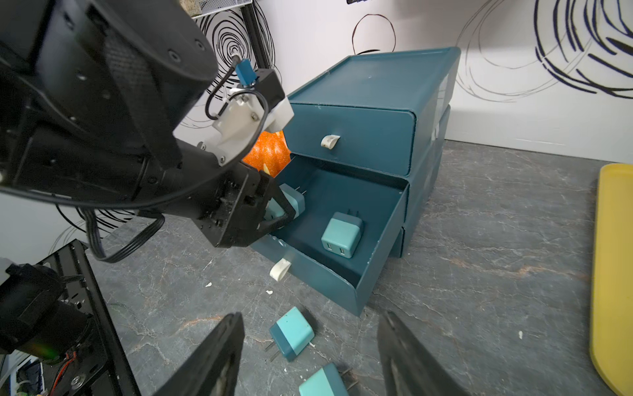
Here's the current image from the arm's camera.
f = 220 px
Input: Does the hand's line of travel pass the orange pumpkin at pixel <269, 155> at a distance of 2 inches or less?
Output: no
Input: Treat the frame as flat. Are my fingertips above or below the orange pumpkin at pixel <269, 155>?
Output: below
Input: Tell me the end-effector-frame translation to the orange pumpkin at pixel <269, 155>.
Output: 3.6 inches left, 2.0 inches down, 15.8 inches forward
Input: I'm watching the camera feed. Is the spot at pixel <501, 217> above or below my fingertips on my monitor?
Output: above
